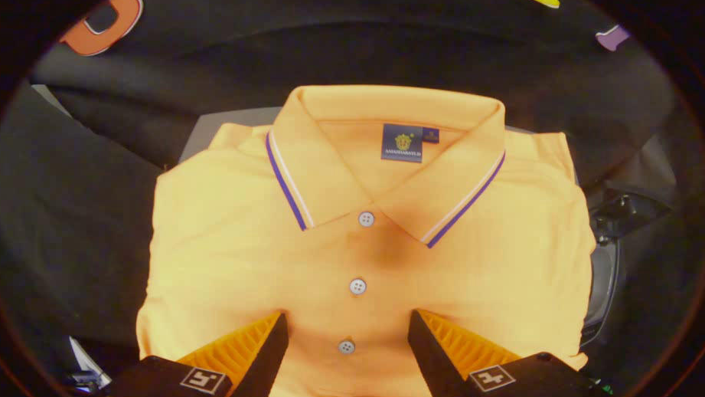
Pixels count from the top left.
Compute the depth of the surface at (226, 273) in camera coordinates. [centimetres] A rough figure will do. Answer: 17 cm
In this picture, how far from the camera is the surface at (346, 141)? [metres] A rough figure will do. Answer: 0.20 m
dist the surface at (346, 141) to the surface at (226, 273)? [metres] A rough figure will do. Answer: 0.16 m
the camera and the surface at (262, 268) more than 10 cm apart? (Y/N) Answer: Y
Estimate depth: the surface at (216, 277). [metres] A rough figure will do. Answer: 0.17 m
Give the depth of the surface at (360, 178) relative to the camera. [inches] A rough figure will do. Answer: 7 in
